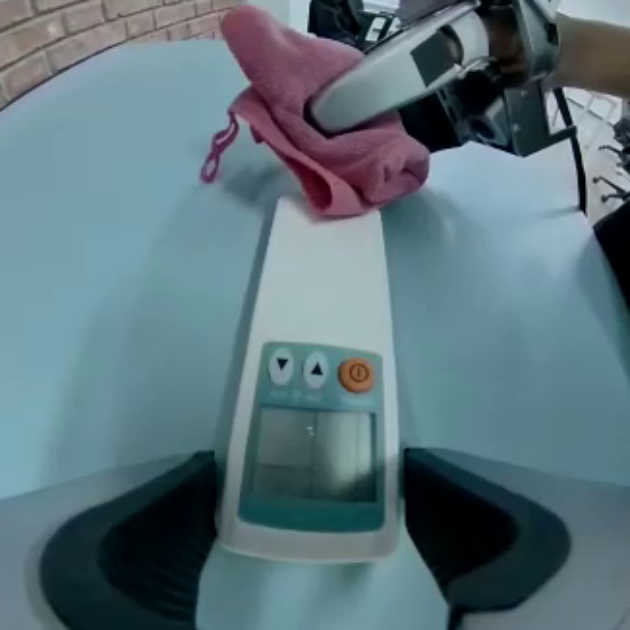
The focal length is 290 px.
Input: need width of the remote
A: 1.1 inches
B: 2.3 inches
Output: B
